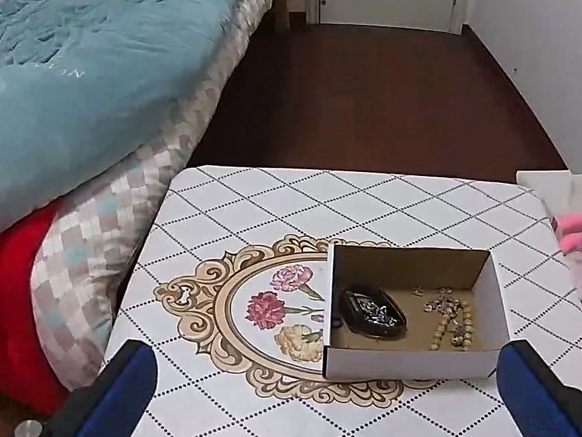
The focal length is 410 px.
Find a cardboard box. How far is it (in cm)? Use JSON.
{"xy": [397, 270], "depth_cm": 43.5}
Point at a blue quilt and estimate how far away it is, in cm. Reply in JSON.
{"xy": [49, 81], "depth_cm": 46.0}
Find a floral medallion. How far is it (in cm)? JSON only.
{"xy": [251, 309], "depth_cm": 43.5}
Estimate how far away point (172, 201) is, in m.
0.545
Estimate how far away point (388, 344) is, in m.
0.409
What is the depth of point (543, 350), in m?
0.400
